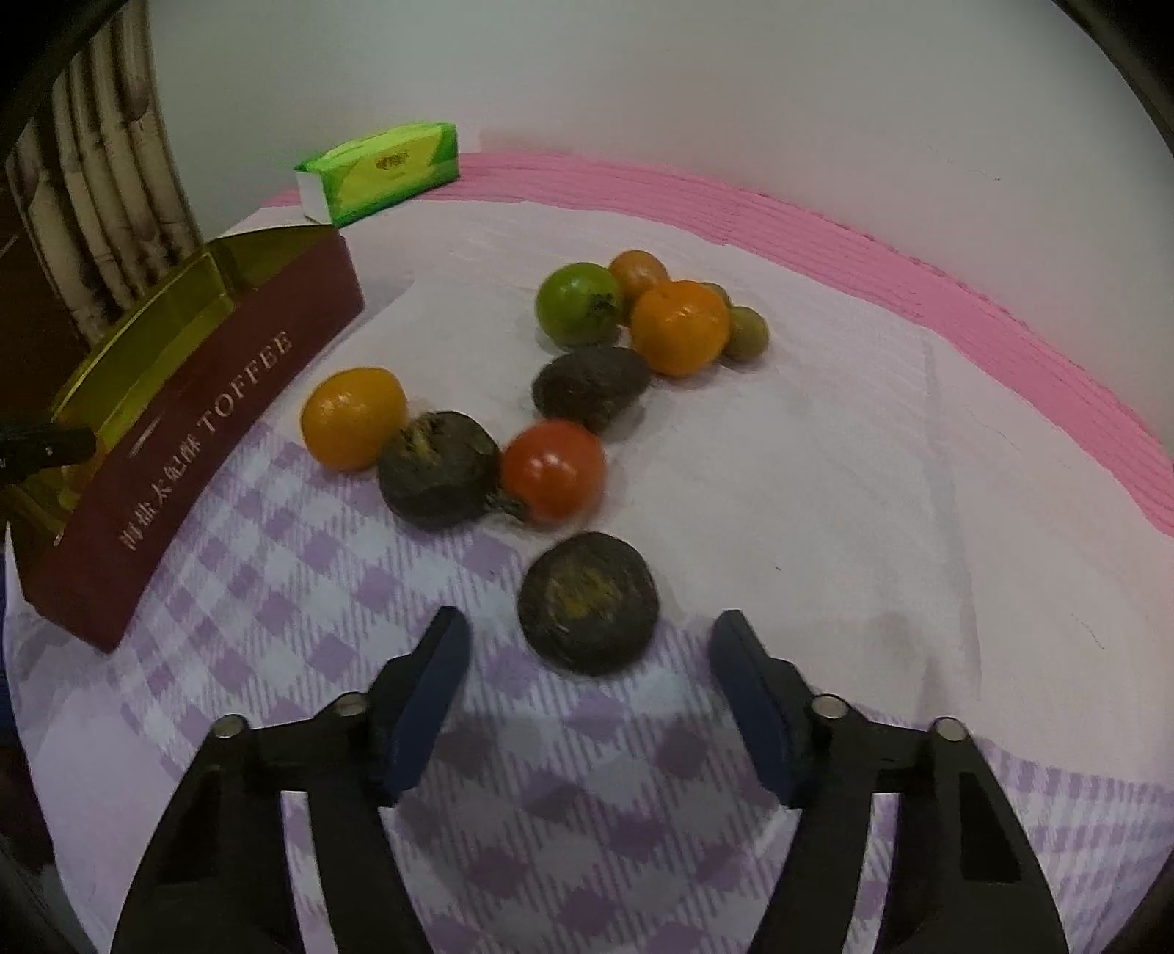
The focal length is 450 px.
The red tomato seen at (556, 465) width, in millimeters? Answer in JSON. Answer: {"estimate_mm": 29}
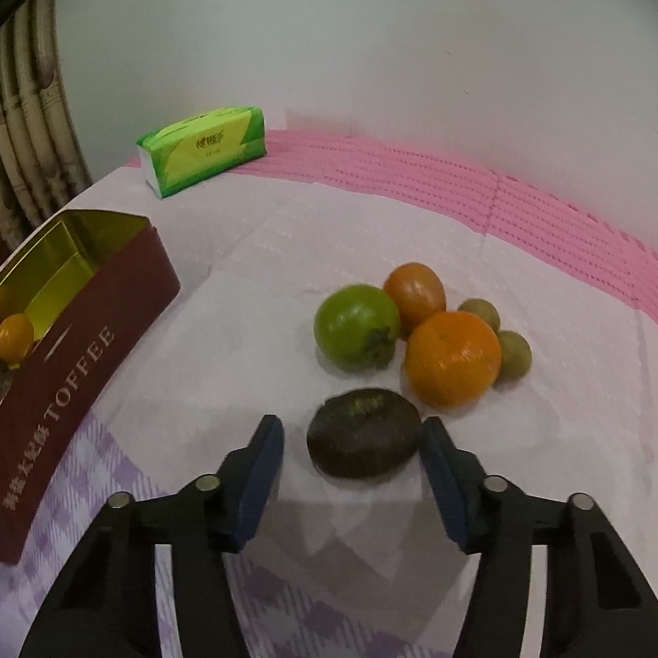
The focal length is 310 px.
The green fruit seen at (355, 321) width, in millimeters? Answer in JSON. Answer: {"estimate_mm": 35}
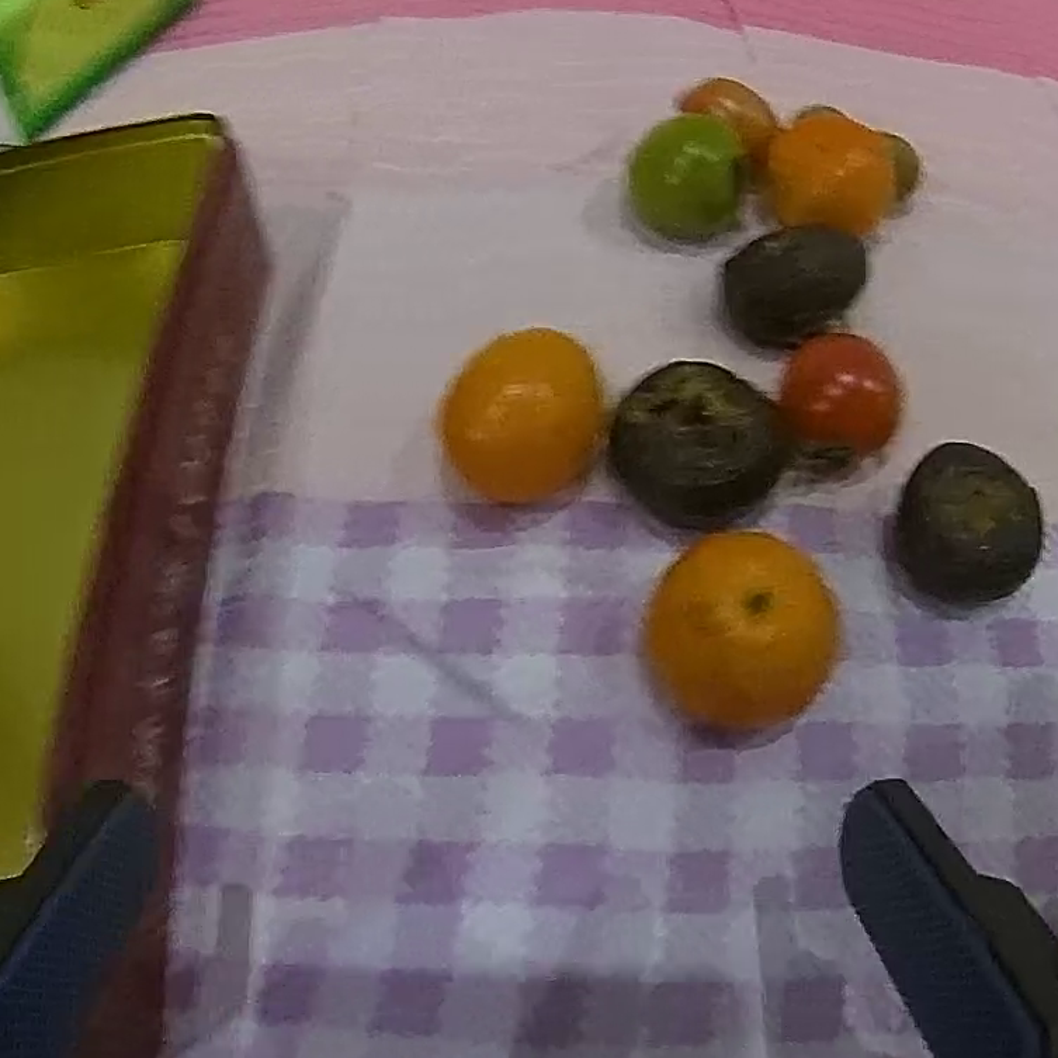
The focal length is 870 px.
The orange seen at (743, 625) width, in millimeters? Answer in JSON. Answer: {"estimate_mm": 37}
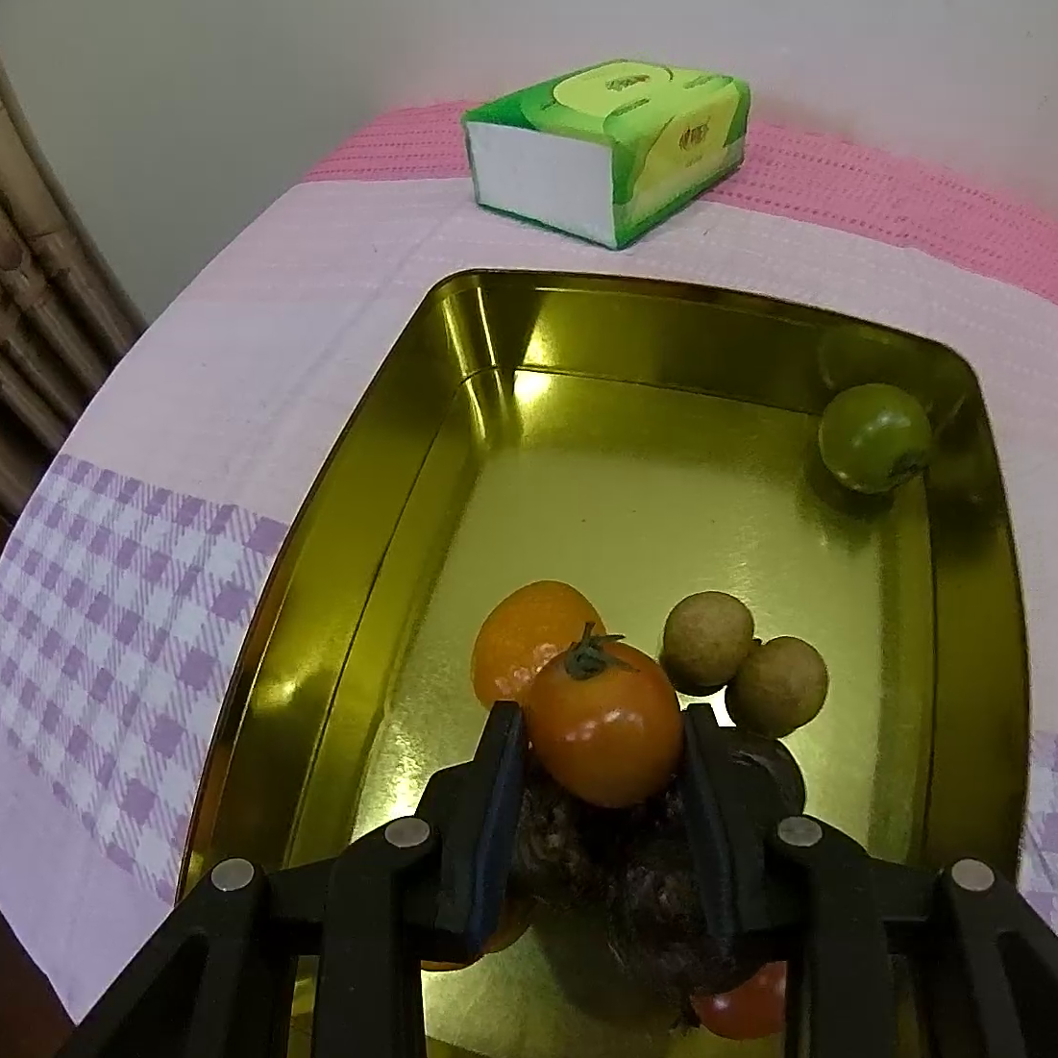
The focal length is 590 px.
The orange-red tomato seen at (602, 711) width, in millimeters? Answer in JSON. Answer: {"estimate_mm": 28}
